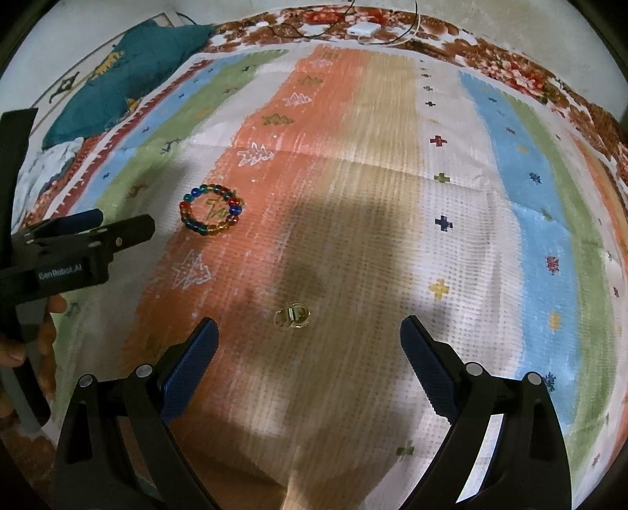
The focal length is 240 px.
Find the distance between the spot at 136,208 and the camera. [centimeters] Number only.

21.8

What's the z-distance of the spot at 276,297 from the camera? [centimeters] Number only.

16.5

Give an estimate of the distance between the spot at 296,246 and the spot at 276,297. [centimeters] Number only.

4.2

Relative to the camera, is the spot at 185,153 farther off than the spot at 226,229? Yes or no?

yes

Need depth of the spot at 339,241 from the camera. [centimeters] Number only.

18.1

what is distance of the spot at 296,246 to the camera
[centimeters] Number only.

18.2

Looking at this photo, what's the depth of the spot at 237,288? [centimeters] Number only.

17.0

